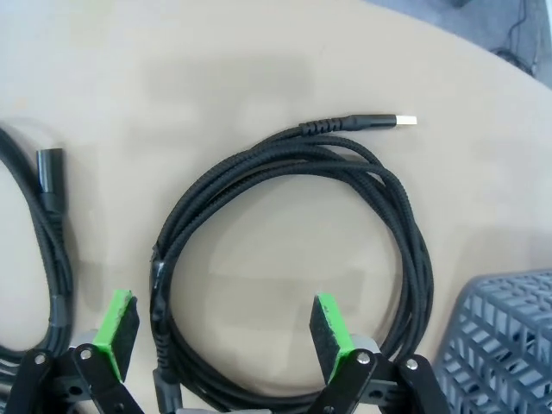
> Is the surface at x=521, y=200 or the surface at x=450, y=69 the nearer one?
surface at x=450, y=69
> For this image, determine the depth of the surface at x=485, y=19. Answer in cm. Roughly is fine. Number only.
95
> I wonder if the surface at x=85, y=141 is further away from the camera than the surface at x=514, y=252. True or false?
false
